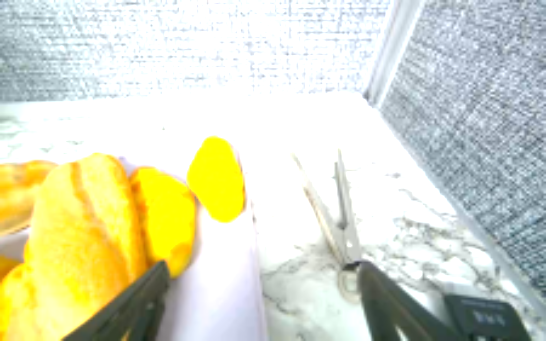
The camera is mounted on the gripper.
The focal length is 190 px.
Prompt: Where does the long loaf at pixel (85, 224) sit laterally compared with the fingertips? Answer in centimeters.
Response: Left by 12.2 centimeters

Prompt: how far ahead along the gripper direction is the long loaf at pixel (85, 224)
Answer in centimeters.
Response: Around 4.0 centimeters

